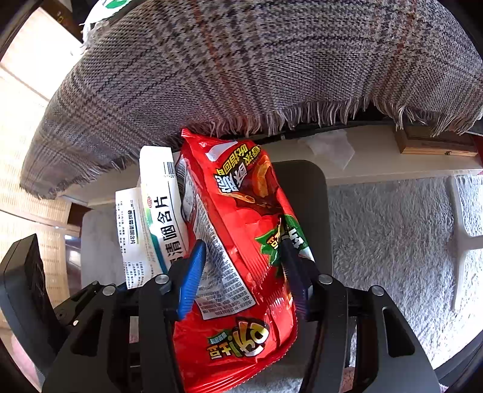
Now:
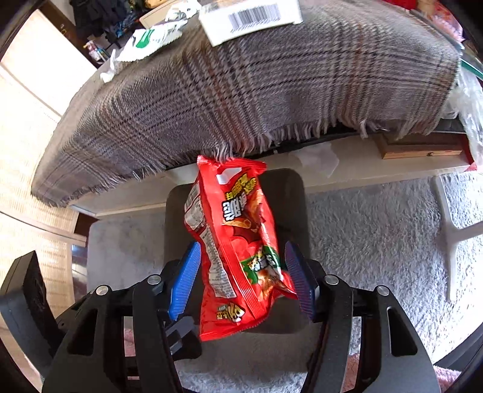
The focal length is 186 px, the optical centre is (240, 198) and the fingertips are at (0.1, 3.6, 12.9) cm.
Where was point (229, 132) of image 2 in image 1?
[227, 106]
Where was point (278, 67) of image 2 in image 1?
[303, 13]
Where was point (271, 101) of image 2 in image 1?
[289, 64]
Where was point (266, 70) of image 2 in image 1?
[285, 16]
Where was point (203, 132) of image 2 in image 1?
[191, 108]
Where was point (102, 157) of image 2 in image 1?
[75, 147]
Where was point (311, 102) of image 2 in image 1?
[344, 74]
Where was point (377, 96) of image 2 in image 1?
[424, 79]
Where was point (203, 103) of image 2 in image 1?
[188, 66]
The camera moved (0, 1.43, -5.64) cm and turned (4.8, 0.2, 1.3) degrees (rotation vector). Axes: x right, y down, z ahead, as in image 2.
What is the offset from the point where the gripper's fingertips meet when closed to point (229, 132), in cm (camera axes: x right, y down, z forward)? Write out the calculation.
Same point in image 1: (227, 106)
Lens distortion: small
Corrected for the turn = (227, 106) rotated by (-4.8, -0.2, -1.3) degrees = (225, 125)
Disparity in y = 125 - 132 = -7 px, too small to triangulate
Depth by eye ≈ 19.1 cm
Right of the camera ≈ -1.2 cm
Down from the camera ≈ -7.1 cm
From the fingertips = (right, down, depth) - fingertips = (-1.2, -7.1, 19.1) - (0.1, 3.6, 12.9) = (-1.3, -10.7, 6.2) cm
Would closing now pinch that exact spot? no
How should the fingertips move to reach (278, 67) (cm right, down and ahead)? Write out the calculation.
Same point in image 1: (303, 13)
Lens distortion: too large to triangulate
Depth by eye ≈ 11.7 cm
Right of the camera ≈ 2.9 cm
Down from the camera ≈ -10.3 cm
From the fingertips = (right, down, depth) - fingertips = (2.9, -10.3, 11.7) - (0.1, 3.6, 12.9) = (2.8, -13.9, -1.2) cm
Would closing now pinch that exact spot? no
